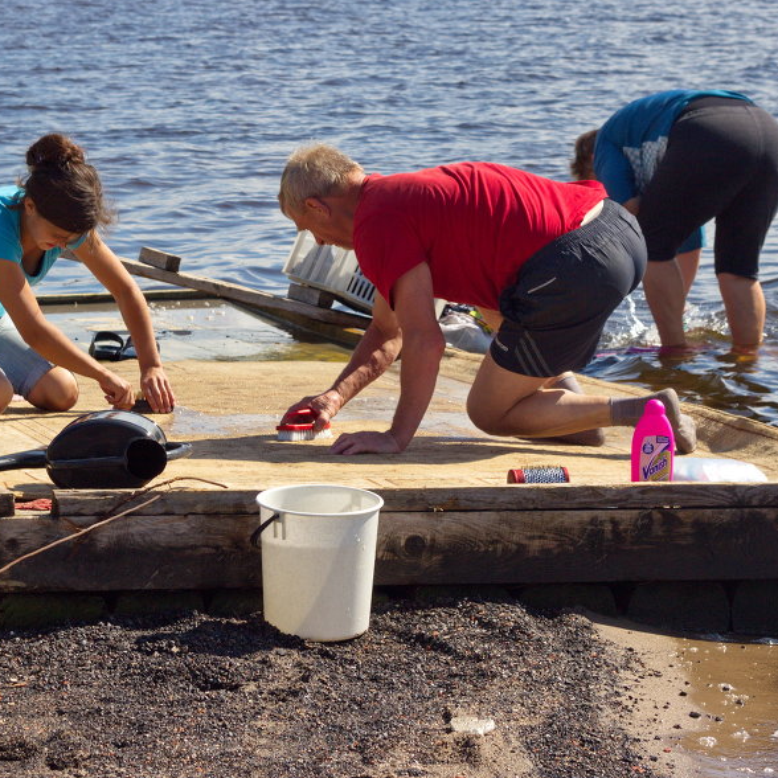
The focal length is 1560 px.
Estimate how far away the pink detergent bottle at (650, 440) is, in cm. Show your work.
Edges: (652, 398), (651, 482)
Actual size ≈ 27.7 cm
Apparent size = √((652 - 651)² + (482 - 398)²) = 84 px
Distance = focal length · actual size / apparent size = 1560 · 27.7 / 84 = 514.4 cm
